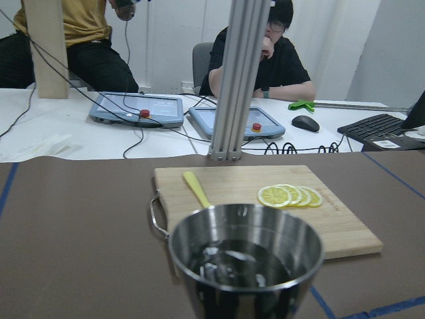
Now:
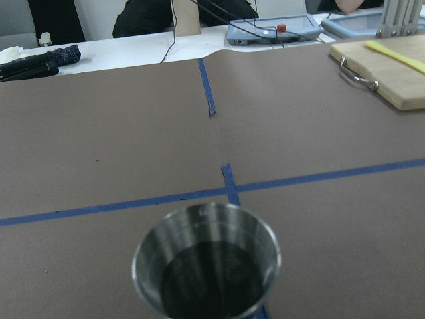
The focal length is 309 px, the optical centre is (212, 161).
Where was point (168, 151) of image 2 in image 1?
out of view
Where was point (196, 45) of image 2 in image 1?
[56, 115]
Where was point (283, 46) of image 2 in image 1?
[144, 131]
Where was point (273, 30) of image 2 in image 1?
[137, 114]
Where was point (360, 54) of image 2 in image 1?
[173, 188]
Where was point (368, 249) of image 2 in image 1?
out of view
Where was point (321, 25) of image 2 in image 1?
[187, 113]
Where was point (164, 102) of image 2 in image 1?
out of view
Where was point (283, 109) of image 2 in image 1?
[63, 264]
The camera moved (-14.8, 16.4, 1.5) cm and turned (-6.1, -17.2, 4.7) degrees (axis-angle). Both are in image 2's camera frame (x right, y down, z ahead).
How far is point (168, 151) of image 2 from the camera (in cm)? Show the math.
Match in image 1: out of view, so can't triangulate
Depth ≈ 36.2 cm
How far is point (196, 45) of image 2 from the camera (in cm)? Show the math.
Match in image 1: (56, 115)
Lens distortion: small
With the camera's turn undone = (56, 115) rotated by (6.1, 17.2, -4.7) degrees = (154, 95)
Disparity in y = 95 − 45 = 50 px
Pixels from centre = 95 − 161 = -66 px
Depth = (focal length × move down − pixels from centre × move ahead) / disparity = (309 × 16.4 − (-66) × 1.5) / 50 = (5067.6 − (-99)) / 50 = 5166.6 / 50 = 103.3 cm
